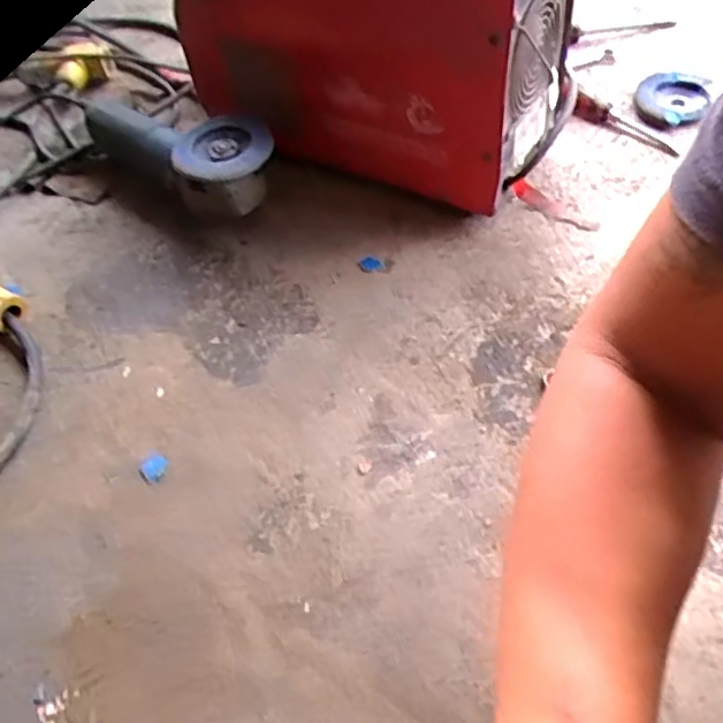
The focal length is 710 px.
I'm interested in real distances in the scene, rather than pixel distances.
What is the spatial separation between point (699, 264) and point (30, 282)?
25.34 inches

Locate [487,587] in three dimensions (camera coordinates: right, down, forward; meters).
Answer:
(0.088, 0.159, 0.501)

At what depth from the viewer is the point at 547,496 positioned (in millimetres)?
313

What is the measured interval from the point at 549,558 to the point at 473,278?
408mm

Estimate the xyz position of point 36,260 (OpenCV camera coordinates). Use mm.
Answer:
(-339, -105, 744)

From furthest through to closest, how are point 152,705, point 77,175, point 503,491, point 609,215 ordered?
1. point 77,175
2. point 609,215
3. point 503,491
4. point 152,705

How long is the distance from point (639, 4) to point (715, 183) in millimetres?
686

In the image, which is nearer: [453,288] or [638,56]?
[453,288]

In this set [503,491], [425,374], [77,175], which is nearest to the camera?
[503,491]

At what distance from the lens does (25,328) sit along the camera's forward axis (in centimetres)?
67.7

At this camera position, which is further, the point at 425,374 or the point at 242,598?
the point at 425,374

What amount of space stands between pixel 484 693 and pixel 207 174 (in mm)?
489

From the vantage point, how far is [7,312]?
66.8 cm

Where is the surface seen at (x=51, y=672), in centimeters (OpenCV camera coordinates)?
(-21.3, 21.4, 49.4)

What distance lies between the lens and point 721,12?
89.7cm

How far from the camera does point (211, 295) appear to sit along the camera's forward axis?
69.4 cm

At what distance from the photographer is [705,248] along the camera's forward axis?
0.29 metres

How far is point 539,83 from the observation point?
646 mm

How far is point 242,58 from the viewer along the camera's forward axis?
757 millimetres

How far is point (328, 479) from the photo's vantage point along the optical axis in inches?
22.21

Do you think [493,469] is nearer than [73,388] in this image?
Yes

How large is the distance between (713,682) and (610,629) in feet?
0.76

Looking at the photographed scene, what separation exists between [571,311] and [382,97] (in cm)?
25.1
